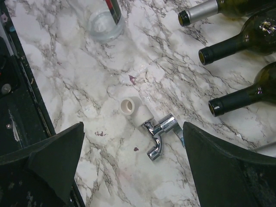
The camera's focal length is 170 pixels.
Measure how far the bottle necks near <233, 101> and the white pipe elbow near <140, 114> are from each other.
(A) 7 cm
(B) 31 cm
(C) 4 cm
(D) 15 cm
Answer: D
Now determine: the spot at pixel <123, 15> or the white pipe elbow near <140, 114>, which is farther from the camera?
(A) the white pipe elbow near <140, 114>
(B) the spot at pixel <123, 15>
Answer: B
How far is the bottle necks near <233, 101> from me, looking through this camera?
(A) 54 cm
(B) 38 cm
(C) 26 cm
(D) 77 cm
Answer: C
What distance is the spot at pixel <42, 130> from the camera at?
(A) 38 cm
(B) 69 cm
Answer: A
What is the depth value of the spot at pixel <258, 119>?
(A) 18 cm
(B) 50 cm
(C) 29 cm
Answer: C
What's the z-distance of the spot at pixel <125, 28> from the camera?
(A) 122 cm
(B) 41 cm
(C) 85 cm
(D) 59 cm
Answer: B
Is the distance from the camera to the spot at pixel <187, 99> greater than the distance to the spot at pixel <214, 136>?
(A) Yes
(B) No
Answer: A
